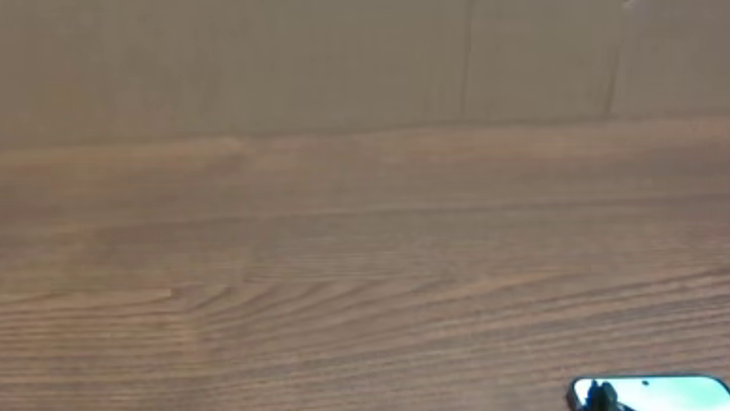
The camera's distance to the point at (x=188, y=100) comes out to 23.8 in.
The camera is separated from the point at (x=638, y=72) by 24.9 in.
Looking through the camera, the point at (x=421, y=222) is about 18.6 in away.
